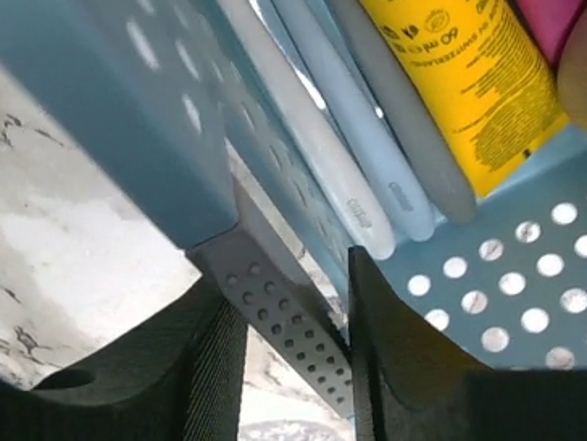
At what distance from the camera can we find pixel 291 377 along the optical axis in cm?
30.2

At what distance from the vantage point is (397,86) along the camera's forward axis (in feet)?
0.58

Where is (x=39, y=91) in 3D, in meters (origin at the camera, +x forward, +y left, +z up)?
(0.070, 0.028, 0.014)

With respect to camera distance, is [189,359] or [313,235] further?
[313,235]

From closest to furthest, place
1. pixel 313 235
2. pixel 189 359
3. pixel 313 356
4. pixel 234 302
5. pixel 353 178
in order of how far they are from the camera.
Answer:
1. pixel 189 359
2. pixel 234 302
3. pixel 313 356
4. pixel 313 235
5. pixel 353 178

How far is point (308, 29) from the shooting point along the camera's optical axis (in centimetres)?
16.3

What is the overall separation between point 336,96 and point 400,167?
37 millimetres

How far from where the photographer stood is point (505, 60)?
168mm

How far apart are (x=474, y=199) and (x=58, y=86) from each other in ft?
0.57

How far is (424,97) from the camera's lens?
0.584 feet

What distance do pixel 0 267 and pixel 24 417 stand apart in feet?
0.58

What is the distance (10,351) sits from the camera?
23.7 centimetres

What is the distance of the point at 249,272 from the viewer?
4.24 inches

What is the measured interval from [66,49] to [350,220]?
0.478 ft

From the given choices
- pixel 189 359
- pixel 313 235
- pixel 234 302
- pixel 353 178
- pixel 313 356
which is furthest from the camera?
pixel 353 178

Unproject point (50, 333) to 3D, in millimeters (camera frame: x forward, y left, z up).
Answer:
(235, 87, -40)

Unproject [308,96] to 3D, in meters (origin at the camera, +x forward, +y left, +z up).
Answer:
(0.177, -0.004, 0.035)

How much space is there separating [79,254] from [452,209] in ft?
0.41

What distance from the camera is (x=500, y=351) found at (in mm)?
210

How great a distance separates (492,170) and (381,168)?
0.134 ft

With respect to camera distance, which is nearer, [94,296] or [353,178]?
[353,178]

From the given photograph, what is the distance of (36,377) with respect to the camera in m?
0.25

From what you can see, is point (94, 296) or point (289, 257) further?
point (94, 296)
